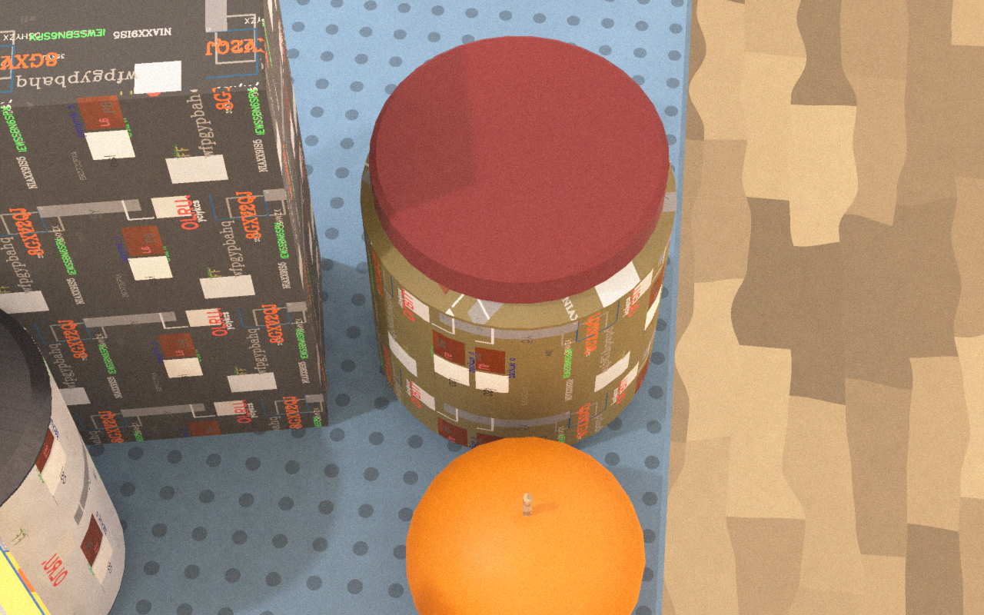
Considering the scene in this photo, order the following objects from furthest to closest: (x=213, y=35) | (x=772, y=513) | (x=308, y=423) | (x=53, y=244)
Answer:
(x=772, y=513)
(x=308, y=423)
(x=53, y=244)
(x=213, y=35)

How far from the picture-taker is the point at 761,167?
156.4cm

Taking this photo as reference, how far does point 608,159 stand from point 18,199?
15.6cm

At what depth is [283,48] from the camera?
46.9 centimetres

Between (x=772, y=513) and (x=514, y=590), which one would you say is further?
(x=772, y=513)

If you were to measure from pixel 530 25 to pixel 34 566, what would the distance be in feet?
0.918

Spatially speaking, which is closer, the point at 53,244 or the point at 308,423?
the point at 53,244

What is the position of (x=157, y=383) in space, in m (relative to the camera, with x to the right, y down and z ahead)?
(-0.099, 0.023, 0.514)

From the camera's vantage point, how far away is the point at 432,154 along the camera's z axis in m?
0.472

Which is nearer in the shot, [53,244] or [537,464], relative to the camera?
[53,244]

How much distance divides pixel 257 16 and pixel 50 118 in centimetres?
5.3

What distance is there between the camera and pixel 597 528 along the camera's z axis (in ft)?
1.540

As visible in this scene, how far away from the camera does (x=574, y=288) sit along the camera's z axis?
0.462 m

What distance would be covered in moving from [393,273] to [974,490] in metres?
1.031

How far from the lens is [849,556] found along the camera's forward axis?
1376 mm

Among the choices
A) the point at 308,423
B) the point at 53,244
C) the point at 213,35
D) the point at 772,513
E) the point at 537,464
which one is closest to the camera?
the point at 213,35

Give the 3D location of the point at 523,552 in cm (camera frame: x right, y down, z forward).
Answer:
(0.8, 6.5, 46.2)

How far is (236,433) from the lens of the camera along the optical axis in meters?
0.547

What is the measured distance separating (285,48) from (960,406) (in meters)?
1.074

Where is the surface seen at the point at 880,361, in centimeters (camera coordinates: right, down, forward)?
(32.9, 4.6, 146.4)

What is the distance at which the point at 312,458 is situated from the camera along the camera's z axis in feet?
1.784

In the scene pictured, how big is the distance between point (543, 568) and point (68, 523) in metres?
0.127

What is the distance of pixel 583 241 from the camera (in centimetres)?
45.8
